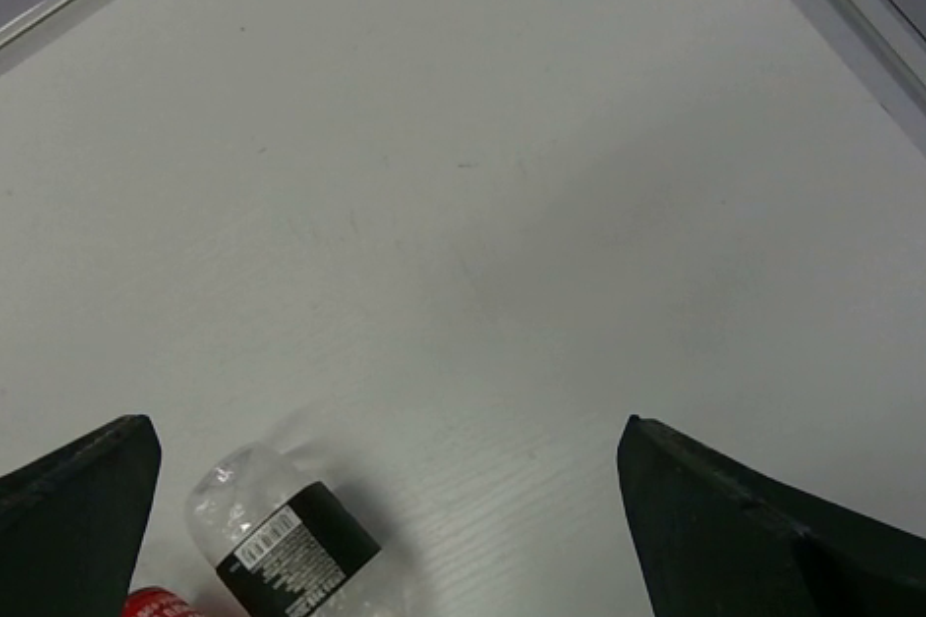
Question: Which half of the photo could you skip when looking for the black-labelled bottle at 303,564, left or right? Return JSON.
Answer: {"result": "right"}

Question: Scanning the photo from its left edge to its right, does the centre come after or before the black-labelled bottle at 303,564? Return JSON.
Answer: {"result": "after"}

